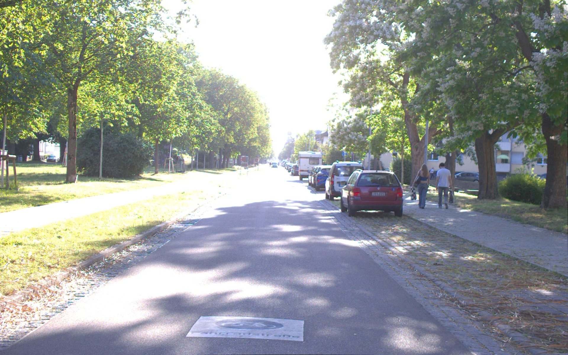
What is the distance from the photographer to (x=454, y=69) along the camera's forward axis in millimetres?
39402

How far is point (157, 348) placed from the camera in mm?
8192

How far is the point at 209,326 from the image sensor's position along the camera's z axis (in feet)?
30.2

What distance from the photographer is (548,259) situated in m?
17.5

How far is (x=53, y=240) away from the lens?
56.2ft

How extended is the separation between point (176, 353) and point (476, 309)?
4.63m

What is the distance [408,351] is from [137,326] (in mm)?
2466

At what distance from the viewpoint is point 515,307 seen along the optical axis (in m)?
11.7

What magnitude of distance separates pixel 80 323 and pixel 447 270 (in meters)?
7.75

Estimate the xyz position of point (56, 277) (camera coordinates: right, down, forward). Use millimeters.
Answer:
(-2741, 1245, 12288)

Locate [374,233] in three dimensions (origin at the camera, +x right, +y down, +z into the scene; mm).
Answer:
(2299, 1478, 25125)

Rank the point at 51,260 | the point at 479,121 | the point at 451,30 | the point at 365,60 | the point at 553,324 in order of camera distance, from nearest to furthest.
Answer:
the point at 553,324, the point at 51,260, the point at 451,30, the point at 479,121, the point at 365,60

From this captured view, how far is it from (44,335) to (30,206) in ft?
59.4

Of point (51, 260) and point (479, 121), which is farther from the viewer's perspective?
point (479, 121)

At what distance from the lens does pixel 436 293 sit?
12.9 m

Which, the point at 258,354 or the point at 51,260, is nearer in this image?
the point at 258,354

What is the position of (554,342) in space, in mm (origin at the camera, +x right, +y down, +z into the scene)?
(2471, 1519, 9182)

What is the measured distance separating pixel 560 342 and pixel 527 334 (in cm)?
55

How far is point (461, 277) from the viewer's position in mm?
14654

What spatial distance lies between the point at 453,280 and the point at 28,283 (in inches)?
242

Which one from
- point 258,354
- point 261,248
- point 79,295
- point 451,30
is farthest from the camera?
point 451,30

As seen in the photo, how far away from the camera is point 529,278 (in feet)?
48.2

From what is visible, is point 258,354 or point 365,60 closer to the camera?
point 258,354
